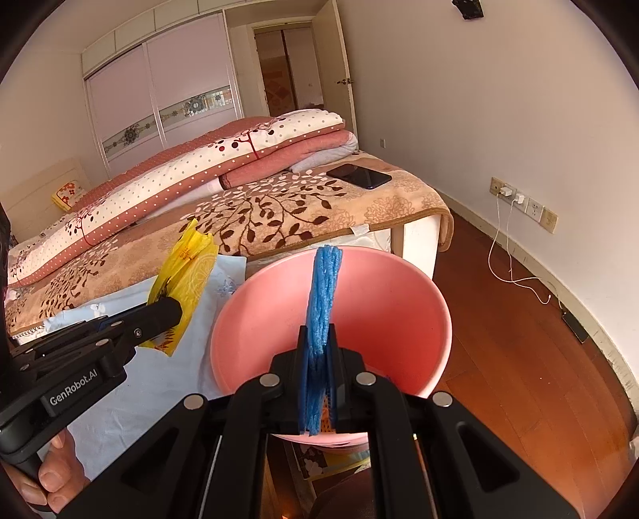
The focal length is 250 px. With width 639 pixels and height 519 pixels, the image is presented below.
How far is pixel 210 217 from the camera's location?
0.480 meters

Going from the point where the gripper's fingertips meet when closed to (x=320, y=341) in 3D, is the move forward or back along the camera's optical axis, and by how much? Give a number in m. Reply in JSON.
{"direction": "back", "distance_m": 0.029}

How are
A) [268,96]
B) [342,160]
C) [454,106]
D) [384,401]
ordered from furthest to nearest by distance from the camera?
[268,96] → [454,106] → [342,160] → [384,401]

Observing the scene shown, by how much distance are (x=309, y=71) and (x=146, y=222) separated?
3.332 m

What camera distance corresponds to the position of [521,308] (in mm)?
714

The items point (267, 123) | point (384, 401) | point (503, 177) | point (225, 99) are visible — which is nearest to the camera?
point (384, 401)

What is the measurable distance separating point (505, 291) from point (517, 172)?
557mm

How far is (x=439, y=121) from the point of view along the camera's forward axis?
1.169 metres

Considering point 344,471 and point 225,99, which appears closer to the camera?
point 344,471

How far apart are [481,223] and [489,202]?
131 mm

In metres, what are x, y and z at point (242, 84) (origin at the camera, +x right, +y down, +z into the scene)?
(-0.866, -2.155, 2.137)

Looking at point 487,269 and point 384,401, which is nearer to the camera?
point 384,401

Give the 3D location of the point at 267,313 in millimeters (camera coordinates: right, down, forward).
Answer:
(-62, 52, 301)

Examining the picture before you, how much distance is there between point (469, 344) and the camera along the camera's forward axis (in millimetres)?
672

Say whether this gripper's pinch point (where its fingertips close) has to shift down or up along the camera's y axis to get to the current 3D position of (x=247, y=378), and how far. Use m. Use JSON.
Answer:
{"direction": "down", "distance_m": 0.077}

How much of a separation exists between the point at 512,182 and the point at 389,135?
1234 millimetres

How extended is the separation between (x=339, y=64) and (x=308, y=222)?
2.532m

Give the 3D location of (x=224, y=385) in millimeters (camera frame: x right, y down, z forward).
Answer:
(-74, 91, 172)

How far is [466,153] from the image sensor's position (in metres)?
1.069

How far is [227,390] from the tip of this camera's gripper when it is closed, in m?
0.099

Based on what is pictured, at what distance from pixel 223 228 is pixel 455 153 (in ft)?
4.473

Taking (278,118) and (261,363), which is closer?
(261,363)

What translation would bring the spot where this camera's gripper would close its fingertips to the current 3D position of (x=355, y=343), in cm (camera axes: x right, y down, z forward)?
(5.8, 7.5, 23.7)

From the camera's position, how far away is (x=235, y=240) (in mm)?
425

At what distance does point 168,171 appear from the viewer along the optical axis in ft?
1.701

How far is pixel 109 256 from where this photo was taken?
0.469 meters

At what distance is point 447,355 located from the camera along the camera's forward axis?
0.159m
